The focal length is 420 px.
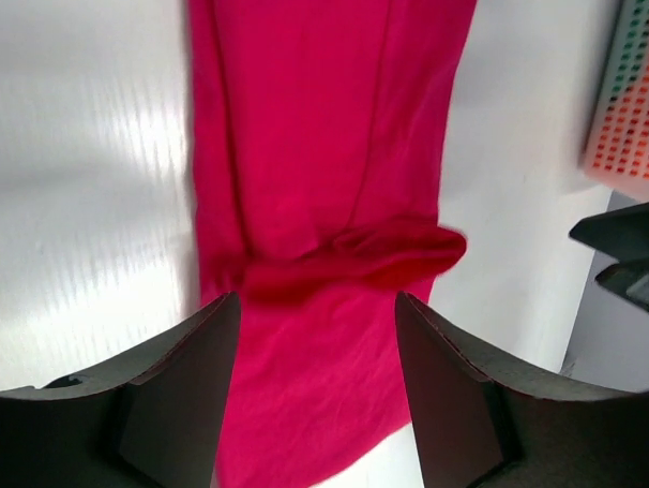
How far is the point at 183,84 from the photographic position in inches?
7.46

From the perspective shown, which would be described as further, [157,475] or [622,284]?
[622,284]

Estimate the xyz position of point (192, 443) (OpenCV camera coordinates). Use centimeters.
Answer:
(-3.1, 4.6, 9.4)

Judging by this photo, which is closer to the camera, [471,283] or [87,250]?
[87,250]

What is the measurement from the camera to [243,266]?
0.223m

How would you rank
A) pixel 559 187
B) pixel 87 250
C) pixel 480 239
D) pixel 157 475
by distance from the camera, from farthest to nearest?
pixel 559 187 > pixel 480 239 > pixel 87 250 > pixel 157 475

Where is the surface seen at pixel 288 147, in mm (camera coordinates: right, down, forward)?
(-19, -48, 208)

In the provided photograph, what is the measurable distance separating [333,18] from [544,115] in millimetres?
297

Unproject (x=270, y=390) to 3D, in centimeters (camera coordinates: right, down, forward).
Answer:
(-3.6, 9.5, 26.5)

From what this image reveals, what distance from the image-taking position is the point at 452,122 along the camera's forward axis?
324 mm

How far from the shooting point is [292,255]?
0.233 meters

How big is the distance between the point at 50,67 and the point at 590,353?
941 mm

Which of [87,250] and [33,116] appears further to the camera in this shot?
[87,250]

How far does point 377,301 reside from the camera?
0.997ft

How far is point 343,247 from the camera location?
25.6 centimetres

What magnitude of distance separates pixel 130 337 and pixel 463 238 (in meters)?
0.220

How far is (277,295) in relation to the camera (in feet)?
0.767

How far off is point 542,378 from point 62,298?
0.192m

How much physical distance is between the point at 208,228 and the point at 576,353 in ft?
2.836

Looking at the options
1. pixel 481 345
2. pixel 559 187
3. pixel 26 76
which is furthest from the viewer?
pixel 559 187

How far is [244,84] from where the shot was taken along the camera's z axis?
0.185 meters

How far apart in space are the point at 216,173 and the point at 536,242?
1.407ft

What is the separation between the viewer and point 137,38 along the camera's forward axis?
0.567 feet
